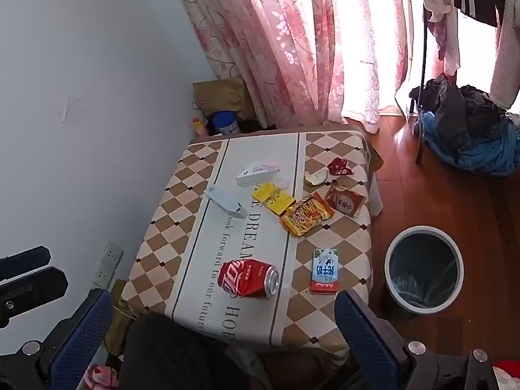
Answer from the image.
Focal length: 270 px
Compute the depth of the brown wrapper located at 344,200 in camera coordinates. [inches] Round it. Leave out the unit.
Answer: 21
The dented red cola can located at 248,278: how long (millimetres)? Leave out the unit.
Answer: 116
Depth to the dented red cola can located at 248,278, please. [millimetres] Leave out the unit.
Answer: 493
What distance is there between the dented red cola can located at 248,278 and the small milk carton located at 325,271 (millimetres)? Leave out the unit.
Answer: 146
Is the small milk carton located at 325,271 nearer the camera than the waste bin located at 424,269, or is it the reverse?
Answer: small milk carton
